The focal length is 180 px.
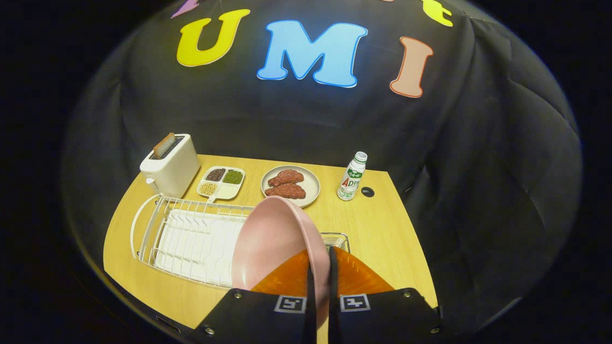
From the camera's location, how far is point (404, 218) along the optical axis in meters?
0.540

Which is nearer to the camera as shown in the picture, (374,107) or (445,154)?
(374,107)

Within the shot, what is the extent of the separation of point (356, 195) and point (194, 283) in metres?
0.619

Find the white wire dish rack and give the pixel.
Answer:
[188,237]

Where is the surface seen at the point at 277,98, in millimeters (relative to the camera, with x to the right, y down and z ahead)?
(-107, -303, 583)

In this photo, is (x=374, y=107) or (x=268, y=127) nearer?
(x=374, y=107)

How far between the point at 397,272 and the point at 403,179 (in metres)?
0.614

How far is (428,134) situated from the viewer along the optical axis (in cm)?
65.9

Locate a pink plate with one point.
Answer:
(273, 242)

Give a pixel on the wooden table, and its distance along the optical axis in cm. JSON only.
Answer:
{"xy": [384, 231], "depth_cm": 49.5}

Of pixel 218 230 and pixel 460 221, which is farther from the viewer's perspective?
pixel 460 221

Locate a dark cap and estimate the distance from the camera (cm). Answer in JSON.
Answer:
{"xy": [367, 192], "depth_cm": 64.0}

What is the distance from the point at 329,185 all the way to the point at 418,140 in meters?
0.480

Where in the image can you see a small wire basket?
[336,239]

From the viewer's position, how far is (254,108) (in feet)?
2.010

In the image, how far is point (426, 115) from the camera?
59.2cm

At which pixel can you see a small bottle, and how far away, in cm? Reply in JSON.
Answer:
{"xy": [352, 176], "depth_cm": 52.1}

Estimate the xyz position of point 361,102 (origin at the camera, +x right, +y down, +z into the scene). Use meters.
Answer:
(0.192, -0.286, 0.570)

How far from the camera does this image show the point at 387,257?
1.359ft

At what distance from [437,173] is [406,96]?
1.532 ft

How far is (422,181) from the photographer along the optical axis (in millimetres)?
807

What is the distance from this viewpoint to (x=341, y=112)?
60.3cm

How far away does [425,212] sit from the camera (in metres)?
0.761
